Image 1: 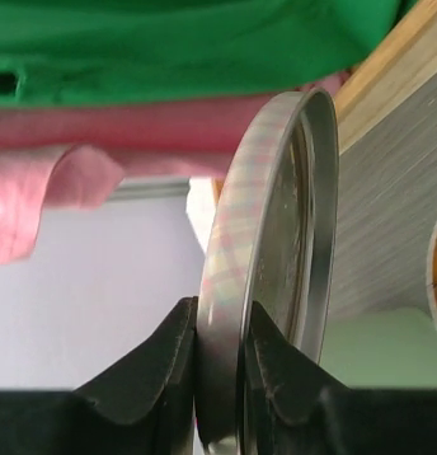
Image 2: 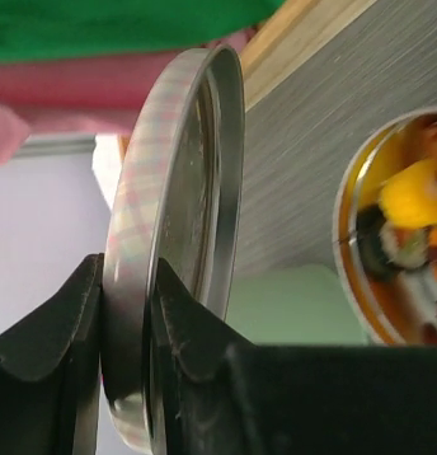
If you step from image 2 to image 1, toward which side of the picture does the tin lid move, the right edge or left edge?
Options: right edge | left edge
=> right edge
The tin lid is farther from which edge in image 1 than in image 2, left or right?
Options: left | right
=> left
